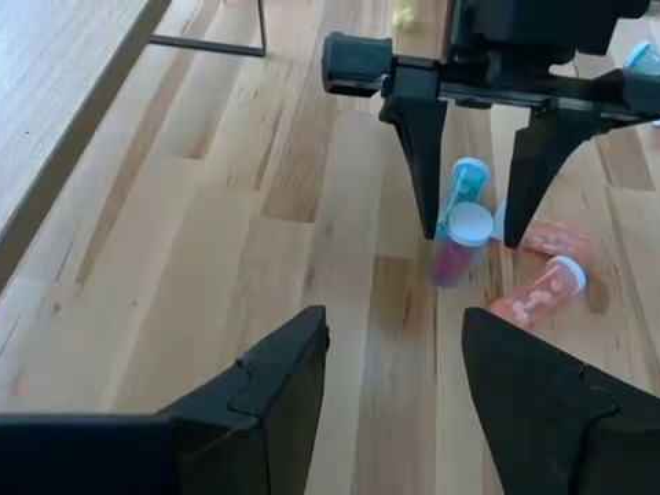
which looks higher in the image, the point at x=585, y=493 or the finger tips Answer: In the image, the finger tips appear higher than the point at x=585, y=493.
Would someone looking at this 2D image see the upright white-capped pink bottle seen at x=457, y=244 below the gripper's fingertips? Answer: No.
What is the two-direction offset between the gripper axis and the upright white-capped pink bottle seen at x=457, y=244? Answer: It's 4.5cm to the right and 3.0cm down in the gripper's frame.
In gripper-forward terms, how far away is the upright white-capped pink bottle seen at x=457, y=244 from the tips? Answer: Something like 15.0cm.
